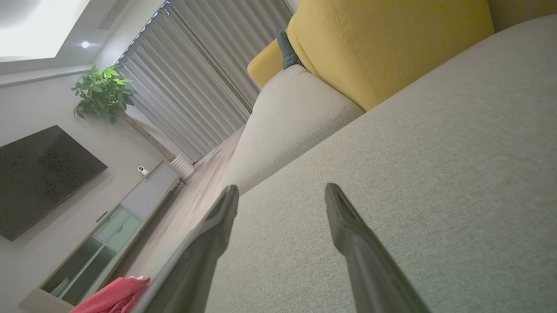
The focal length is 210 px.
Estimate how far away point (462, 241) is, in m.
0.161
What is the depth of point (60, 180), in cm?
216.2
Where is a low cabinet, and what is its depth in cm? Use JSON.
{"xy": [109, 226], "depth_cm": 206.6}
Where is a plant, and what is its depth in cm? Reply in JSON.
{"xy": [102, 91], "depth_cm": 278.1}
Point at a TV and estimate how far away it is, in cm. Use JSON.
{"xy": [39, 173], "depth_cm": 203.7}
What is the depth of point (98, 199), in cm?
245.8
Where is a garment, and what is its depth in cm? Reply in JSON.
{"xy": [115, 295], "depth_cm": 43.4}
